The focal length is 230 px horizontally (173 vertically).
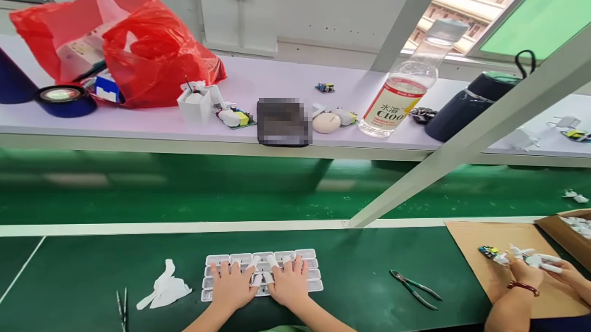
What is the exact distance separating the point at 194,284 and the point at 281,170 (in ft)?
1.984

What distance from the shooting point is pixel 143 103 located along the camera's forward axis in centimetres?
36.1

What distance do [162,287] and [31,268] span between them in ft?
1.106

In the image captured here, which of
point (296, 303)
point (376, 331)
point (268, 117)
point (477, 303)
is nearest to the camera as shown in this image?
point (268, 117)

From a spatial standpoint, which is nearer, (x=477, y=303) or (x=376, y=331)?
(x=376, y=331)

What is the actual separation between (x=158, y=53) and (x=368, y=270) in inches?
31.47

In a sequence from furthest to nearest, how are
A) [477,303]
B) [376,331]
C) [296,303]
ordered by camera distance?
[477,303]
[376,331]
[296,303]

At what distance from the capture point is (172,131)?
344 mm

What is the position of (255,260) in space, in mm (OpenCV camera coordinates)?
(-103, 322, 552)

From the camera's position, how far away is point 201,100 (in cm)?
33.5

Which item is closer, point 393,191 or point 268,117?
point 268,117

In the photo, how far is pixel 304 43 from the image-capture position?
1.884 metres

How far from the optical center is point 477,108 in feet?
1.309

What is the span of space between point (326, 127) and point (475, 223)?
0.871 m

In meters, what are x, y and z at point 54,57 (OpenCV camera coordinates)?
(-0.334, -0.199, 0.322)

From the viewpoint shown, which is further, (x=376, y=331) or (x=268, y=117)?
(x=376, y=331)

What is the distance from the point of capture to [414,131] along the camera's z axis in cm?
45.7

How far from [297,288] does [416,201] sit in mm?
683

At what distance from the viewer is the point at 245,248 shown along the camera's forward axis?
61.8cm

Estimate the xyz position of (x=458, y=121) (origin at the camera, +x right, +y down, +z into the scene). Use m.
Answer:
(0.285, -0.102, 0.420)

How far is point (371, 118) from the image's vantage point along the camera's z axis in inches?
15.40

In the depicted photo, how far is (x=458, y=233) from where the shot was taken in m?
0.802

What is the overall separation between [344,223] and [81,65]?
77.4cm
